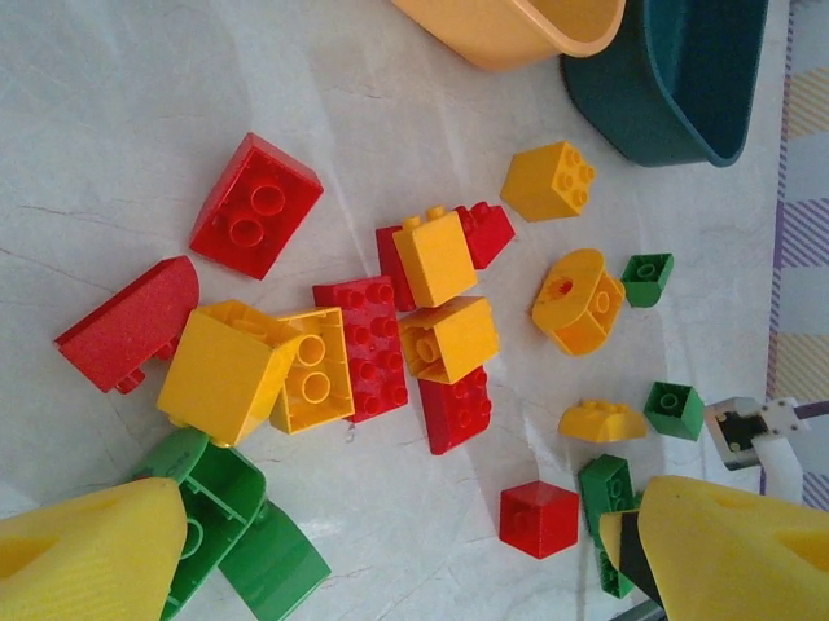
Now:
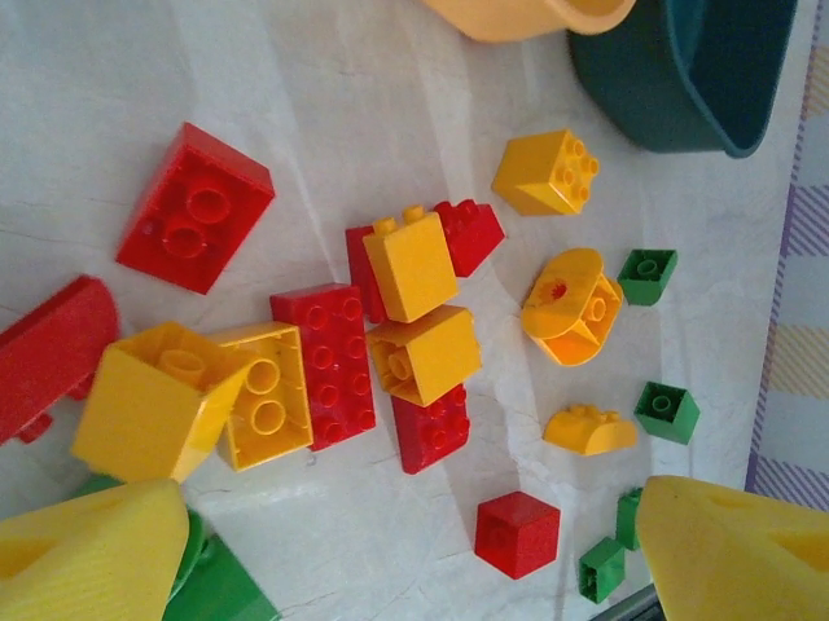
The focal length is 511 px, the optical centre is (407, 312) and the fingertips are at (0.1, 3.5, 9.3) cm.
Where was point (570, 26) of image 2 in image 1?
[563, 50]
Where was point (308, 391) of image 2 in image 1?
[350, 366]
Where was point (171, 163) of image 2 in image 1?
[239, 163]
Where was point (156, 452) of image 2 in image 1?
[230, 401]
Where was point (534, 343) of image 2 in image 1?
[545, 336]
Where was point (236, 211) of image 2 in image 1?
[290, 205]
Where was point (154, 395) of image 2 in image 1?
[231, 350]
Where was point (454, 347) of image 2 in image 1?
[475, 331]
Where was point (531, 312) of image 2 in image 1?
[541, 308]
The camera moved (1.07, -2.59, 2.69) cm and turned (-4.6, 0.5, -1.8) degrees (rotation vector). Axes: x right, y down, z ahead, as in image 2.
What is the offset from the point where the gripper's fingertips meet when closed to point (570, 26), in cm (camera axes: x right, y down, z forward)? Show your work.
In image 1: (563, 50)
Lens distortion: small
With the camera's turn undone = (563, 50) rotated by (4.6, -0.5, 1.8) degrees = (574, 2)
Shift in y = 2 - 26 = -24 px
Pixels from centre = 2 - 312 = -310 px
Depth = (focal length * move down - pixels from centre * move ahead) / shift = (511 * (-2.59) - (-310) * 2.69) / (-24) = (-1323.49 - (-833.9)) / (-24) = -489.59 / (-24) = 20.4 cm
Right of the camera: about 6.7 cm
Down from the camera: about -11.6 cm
Offset = (right, down, depth) - fingertips = (6.7, -11.6, 20.4) - (0.1, 3.5, 9.3) = (6.6, -15.1, 11.1) cm
Would the fingertips close on that exact spot? no
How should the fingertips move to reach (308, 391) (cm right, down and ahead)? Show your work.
In image 1: (350, 366)
Lens distortion: small
With the camera's turn undone = (350, 366) rotated by (4.6, -0.5, 1.8) degrees = (345, 323)
Shift in y = 323 - 391 = -68 px
Pixels from centre = 323 - 312 = 11 px
Depth = (focal length * move down - pixels from centre * move ahead) / shift = (511 * (-2.59) - 11 * 2.69) / (-68) = (-1323.49 - 29.59) / (-68) = -1353.08 / (-68) = 19.9 cm
Right of the camera = (x - centre x) * depth / focal length = (308 - 407) * 19.9 / 511 = -3.9 cm
Down from the camera = (y - centre y) * depth / focal length = (391 - 312) * 19.9 / 511 = 3.1 cm
Offset = (right, down, depth) - fingertips = (-3.9, 3.1, 19.9) - (0.1, 3.5, 9.3) = (-4.0, -0.4, 10.6) cm
Would the fingertips close on that exact spot? no
